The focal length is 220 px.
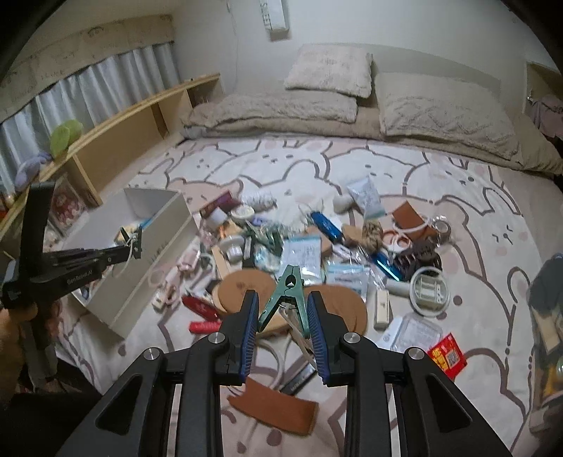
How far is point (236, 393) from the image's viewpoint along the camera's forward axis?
235 mm

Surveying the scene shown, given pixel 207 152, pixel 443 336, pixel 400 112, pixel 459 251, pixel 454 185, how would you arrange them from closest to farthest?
pixel 443 336
pixel 459 251
pixel 454 185
pixel 400 112
pixel 207 152

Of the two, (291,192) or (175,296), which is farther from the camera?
(291,192)

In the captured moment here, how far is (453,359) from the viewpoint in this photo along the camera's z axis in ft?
0.665

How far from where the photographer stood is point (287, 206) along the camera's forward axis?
1.641 feet

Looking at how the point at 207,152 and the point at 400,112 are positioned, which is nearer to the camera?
the point at 400,112

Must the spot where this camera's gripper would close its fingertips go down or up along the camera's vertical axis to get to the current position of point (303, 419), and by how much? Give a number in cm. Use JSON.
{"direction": "down", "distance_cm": 17.1}

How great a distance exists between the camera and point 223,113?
83.5cm

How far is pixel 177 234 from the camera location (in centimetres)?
43.1

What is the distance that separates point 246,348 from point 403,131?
0.867m

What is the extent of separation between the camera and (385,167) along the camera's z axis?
564mm

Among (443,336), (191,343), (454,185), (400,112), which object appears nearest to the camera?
(443,336)

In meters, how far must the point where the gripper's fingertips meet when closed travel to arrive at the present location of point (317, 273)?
0.209

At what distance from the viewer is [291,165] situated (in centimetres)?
63.6

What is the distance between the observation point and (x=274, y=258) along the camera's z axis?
39.9 cm

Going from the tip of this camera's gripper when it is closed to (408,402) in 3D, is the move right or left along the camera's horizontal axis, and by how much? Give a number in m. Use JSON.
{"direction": "right", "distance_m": 0.039}

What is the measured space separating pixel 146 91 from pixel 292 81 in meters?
0.898

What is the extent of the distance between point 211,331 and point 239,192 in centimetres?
39.4

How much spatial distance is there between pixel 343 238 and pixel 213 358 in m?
0.356

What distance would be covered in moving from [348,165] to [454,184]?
33.2 cm

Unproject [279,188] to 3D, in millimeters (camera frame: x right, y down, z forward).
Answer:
(-10, -141, 557)

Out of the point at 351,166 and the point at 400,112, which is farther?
the point at 400,112

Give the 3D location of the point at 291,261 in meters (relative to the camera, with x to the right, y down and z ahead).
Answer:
(0.013, 0.031, 0.359)

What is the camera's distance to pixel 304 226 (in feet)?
1.456

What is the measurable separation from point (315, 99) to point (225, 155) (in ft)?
1.473

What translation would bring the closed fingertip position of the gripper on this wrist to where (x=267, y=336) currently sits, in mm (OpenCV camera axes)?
(-25, 100, 166)

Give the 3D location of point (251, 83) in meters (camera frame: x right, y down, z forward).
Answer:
(-0.197, -0.983, 1.077)
